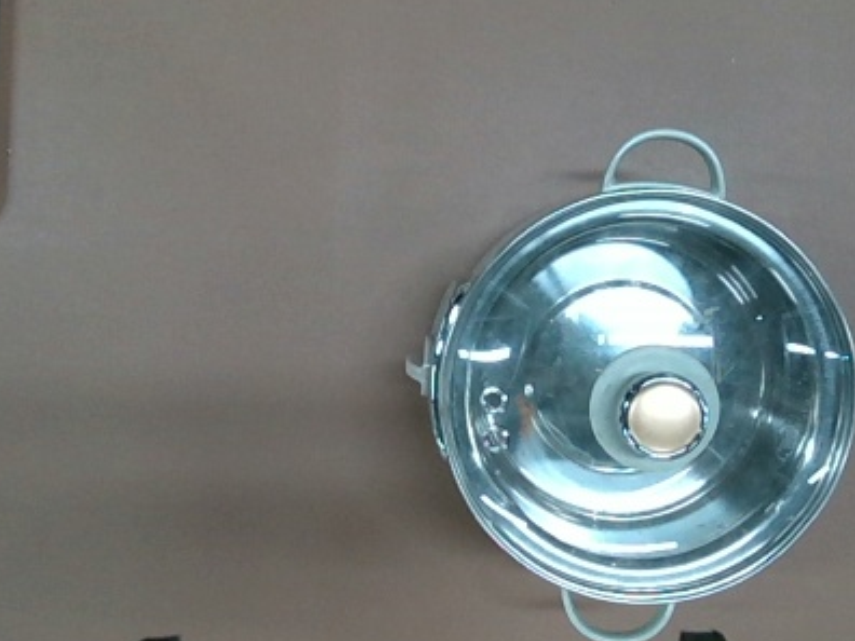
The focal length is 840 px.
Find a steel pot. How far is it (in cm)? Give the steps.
Location: (640, 374)
Edge pixels: (484, 525), (809, 263)
Size in pixels = √((809 − 484)² + (525 − 263)²) = 417 px
Physical size ≈ 23.8 cm
Depth = focal length × physical size / size in pixels = 840 × 23.8 / 417 = 47.9 cm
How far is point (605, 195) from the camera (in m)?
0.480
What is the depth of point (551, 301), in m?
0.571
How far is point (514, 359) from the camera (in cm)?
56.5
